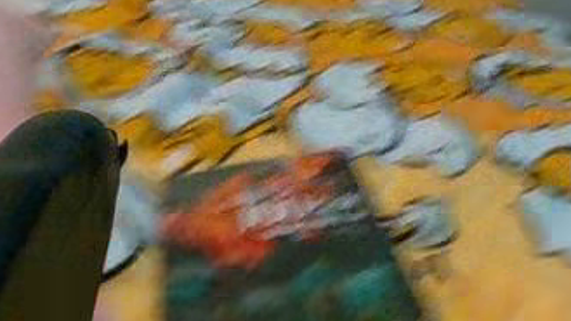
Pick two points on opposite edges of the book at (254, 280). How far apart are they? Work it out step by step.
Physical span ≈ 13.1 cm
Opposite edges: (166, 296), (395, 255)
Apparent span = √((395 - 166)² + (296 - 255)²) = 233 px
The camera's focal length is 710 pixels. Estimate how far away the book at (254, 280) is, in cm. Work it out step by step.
Distance = focal length · physical span / apparent span = 710 · 13.1 / 233 = 39.9 cm
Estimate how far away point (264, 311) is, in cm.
37.5
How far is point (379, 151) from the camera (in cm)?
62.3
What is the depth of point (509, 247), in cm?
48.6
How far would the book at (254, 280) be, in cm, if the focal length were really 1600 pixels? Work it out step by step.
Distance = focal length · physical span / apparent span = 1600 · 13.1 / 233 = 90.0 cm
